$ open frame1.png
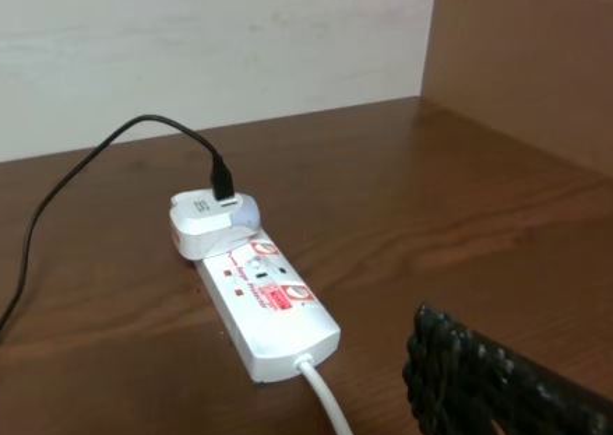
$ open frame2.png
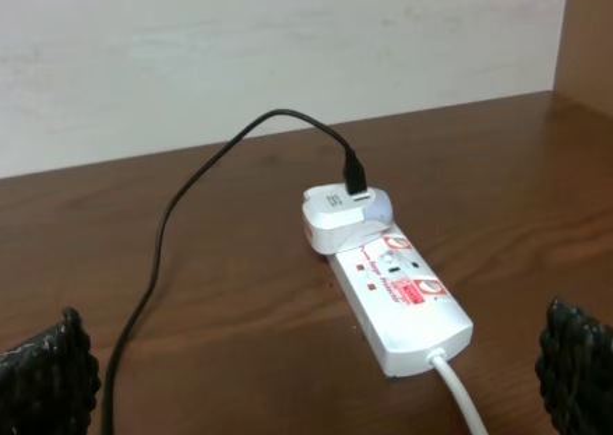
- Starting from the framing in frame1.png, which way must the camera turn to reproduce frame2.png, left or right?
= left
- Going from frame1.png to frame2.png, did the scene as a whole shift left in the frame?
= no
